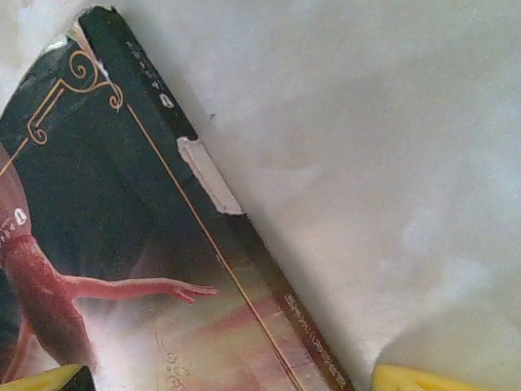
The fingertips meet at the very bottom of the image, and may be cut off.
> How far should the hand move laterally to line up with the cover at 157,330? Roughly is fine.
Left by 2 cm.
